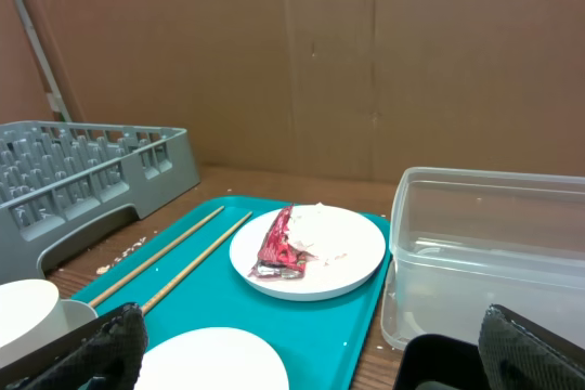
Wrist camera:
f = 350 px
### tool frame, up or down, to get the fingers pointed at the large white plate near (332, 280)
Down.

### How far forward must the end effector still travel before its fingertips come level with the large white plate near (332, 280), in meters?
Around 0.236 m.

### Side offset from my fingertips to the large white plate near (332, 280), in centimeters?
Right 2.1 cm.

